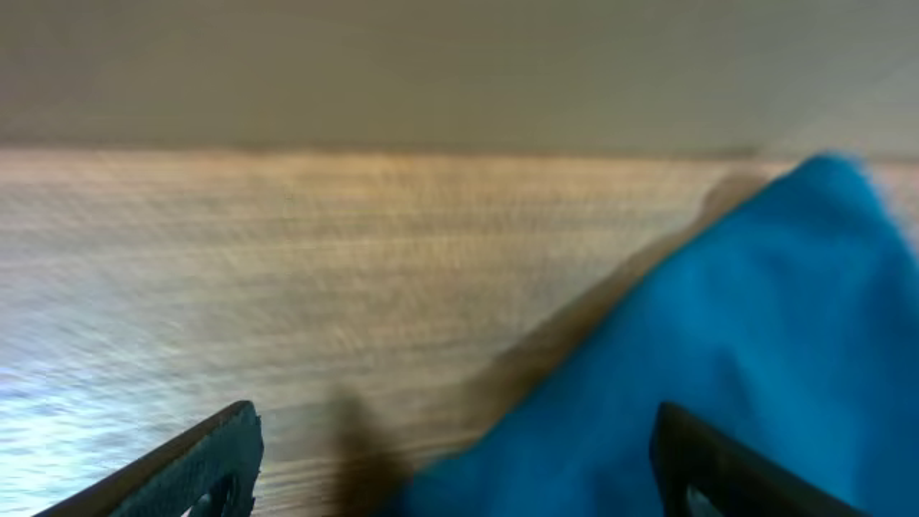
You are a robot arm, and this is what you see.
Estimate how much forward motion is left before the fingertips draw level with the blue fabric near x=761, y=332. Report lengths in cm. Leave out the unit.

7.0

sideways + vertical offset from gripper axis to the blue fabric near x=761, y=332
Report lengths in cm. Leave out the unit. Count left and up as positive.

[-11.1, -2.7]

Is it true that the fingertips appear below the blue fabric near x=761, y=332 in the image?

yes

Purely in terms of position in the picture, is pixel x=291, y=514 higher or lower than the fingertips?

lower

